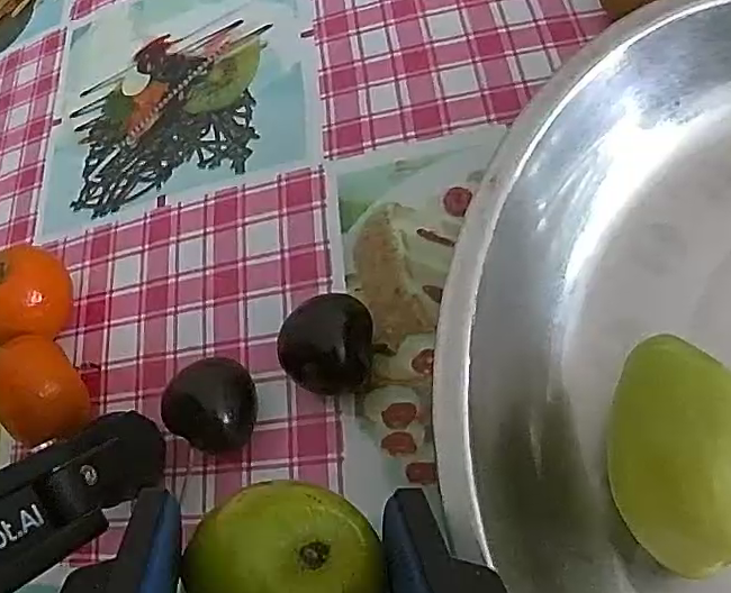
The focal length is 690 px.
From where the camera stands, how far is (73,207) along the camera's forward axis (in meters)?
0.25

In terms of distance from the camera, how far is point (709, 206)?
0.18 meters

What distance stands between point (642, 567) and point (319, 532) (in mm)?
95

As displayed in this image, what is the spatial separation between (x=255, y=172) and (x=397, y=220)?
56mm

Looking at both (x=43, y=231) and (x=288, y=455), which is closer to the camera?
(x=288, y=455)

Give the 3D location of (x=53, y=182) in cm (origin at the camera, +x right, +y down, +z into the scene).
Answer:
(-12.8, -4.9, 26.3)

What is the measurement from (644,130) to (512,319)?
0.07 m

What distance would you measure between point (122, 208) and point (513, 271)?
0.15 meters

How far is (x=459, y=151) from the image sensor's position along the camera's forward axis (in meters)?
0.21

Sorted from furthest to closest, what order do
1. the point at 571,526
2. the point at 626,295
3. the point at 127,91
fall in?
the point at 127,91 > the point at 626,295 > the point at 571,526

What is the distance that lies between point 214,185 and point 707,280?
0.16 m

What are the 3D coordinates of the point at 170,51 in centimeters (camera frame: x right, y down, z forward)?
(-8.0, -10.5, 27.2)

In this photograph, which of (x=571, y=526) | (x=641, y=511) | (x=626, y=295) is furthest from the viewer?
(x=626, y=295)

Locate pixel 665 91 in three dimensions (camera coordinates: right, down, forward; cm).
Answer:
(8.8, -5.9, 18.0)

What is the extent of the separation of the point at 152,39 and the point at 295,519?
242 millimetres

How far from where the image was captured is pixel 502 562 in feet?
0.45

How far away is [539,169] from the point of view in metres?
0.17

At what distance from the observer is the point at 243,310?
0.21 meters

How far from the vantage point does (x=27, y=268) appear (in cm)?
21.2

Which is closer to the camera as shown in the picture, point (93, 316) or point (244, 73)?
point (93, 316)

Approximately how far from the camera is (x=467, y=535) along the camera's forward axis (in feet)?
0.45

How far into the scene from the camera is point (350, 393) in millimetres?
193

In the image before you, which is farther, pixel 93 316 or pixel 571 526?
pixel 93 316
